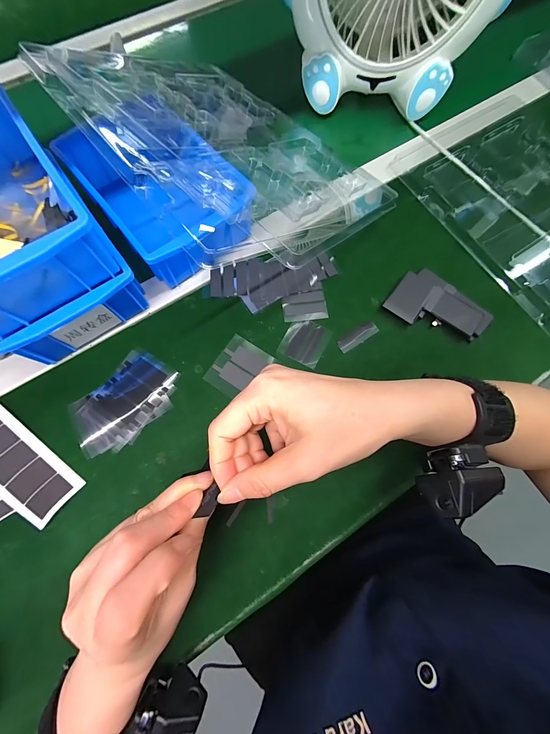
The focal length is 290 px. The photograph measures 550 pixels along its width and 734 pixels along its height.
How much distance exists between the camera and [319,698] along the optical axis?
18.1 centimetres

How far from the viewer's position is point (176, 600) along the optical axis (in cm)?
17.0

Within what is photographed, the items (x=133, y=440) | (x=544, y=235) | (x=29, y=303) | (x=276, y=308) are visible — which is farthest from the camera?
(x=544, y=235)

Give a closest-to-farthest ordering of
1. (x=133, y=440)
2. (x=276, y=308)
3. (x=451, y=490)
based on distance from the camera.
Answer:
(x=451, y=490), (x=133, y=440), (x=276, y=308)

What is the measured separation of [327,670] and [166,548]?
163mm

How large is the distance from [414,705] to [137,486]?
25.1 centimetres

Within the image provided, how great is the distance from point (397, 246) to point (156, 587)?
0.401 metres

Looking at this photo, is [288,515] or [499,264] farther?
[499,264]

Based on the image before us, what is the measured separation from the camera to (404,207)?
14.87 inches

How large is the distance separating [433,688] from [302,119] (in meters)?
0.640

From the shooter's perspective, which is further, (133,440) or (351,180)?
(351,180)

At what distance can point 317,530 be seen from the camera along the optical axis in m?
0.262

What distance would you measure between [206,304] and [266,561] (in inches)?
10.48

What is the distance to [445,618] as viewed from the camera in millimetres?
193

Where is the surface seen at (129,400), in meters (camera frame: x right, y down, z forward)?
(-0.151, 0.034, 0.296)

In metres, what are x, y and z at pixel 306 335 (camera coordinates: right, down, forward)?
(0.034, -0.034, 0.316)

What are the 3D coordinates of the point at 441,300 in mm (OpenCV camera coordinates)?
(187, -75, 321)

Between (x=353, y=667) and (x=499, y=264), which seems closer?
(x=353, y=667)

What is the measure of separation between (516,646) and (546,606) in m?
0.043

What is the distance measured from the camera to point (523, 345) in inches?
13.05

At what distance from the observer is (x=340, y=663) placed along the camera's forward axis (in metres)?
0.199

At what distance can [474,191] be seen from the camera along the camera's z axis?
393mm

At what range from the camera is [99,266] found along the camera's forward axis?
0.796ft
